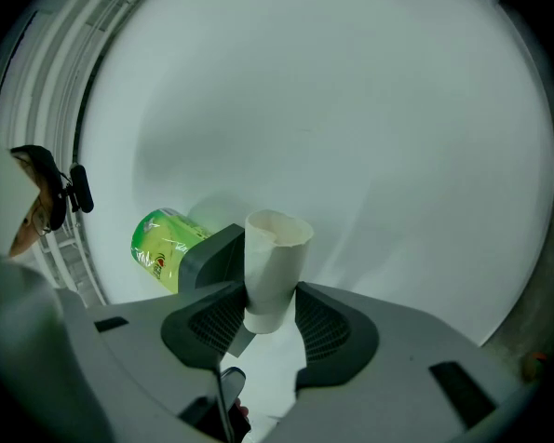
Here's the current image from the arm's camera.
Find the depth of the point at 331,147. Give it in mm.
The point at 331,147 sits about 140 mm away.
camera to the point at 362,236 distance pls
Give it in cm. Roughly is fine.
The camera is 16 cm from the point at 362,236.
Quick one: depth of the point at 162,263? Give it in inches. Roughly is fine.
Around 5 in.
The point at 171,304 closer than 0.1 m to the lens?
Yep
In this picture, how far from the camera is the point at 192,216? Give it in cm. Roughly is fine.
20 cm from the camera.
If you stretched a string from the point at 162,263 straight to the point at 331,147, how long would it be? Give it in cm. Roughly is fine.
Somewhere around 23 cm.
